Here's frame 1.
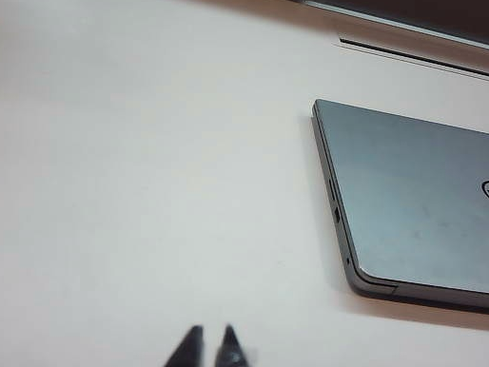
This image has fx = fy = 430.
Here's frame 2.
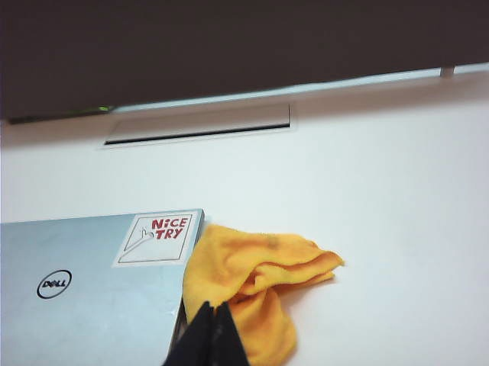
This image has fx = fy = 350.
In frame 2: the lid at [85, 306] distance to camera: 38 cm
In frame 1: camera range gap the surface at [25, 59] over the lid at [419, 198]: 6 cm
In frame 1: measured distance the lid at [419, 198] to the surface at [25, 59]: 38 cm
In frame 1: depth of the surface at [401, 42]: 69 cm
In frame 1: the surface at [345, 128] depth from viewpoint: 41 cm
